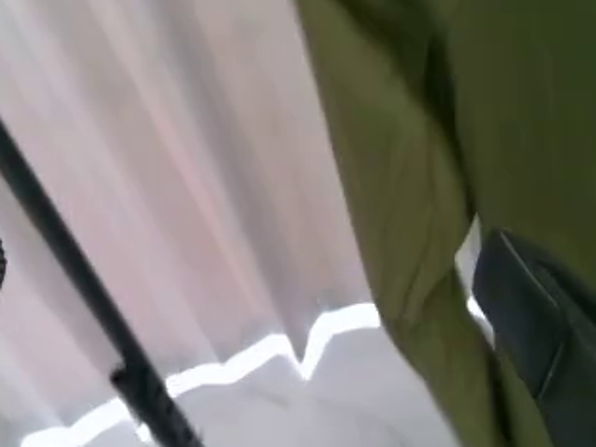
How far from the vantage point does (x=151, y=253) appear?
4.090 feet

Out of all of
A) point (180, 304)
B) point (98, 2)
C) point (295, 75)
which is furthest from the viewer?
point (180, 304)

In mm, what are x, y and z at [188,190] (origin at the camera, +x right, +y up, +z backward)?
(-214, 63, -1184)

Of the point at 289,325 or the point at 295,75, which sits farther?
the point at 289,325

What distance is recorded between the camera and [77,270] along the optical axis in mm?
470

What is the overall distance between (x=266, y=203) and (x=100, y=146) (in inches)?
13.96

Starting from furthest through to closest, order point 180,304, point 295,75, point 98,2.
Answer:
point 180,304 > point 295,75 > point 98,2

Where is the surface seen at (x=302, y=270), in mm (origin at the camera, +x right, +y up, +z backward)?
(6, -107, -1401)

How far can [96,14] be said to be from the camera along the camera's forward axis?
0.941 m

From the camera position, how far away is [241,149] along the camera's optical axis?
1171 millimetres

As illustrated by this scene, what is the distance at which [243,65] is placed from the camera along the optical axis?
107.4 cm

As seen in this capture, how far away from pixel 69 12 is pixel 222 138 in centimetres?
34.3

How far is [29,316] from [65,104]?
18.49 inches

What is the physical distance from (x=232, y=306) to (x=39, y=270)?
440 mm

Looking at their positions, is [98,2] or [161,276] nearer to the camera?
[98,2]

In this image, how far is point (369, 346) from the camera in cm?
142.5

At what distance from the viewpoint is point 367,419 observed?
128.8cm

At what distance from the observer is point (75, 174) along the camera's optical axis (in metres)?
1.095

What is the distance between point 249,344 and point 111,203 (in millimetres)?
508

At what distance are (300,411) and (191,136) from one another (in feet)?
2.089

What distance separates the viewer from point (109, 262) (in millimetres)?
1231

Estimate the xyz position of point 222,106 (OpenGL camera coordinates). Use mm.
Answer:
(-137, 207, -1106)
